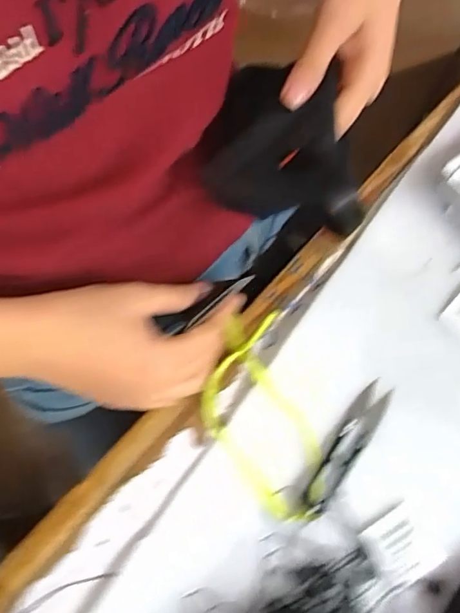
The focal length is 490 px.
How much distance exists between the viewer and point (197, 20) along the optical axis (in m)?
0.25

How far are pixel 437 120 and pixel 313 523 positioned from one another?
36.6 cm

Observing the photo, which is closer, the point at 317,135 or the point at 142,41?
the point at 142,41

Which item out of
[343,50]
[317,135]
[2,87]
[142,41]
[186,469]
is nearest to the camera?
[2,87]

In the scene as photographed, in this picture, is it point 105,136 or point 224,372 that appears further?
point 224,372

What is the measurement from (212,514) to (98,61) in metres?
0.27

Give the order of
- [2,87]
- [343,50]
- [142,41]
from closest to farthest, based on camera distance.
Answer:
[2,87] < [142,41] < [343,50]

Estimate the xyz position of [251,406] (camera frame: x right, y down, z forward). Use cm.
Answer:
(1.5, 7.0, 34.6)

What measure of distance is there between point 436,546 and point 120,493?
0.21m

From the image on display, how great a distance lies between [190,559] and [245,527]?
0.132 feet

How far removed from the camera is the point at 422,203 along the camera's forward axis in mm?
435

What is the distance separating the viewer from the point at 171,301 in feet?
1.00

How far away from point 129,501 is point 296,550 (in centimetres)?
11.4

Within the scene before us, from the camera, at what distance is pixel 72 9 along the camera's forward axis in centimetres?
19.9

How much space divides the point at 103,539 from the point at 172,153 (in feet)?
0.82

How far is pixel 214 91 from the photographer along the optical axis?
0.977ft

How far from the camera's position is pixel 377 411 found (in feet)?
1.16

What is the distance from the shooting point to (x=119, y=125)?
10.71 inches

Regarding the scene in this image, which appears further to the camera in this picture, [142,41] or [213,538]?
[213,538]

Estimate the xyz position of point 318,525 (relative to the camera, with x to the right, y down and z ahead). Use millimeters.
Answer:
(59, 146, 328)

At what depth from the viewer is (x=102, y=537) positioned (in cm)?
32.0

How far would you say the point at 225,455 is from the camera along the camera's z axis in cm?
33.6

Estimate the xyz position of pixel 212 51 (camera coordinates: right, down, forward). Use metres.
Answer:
(-0.010, -0.149, 0.288)
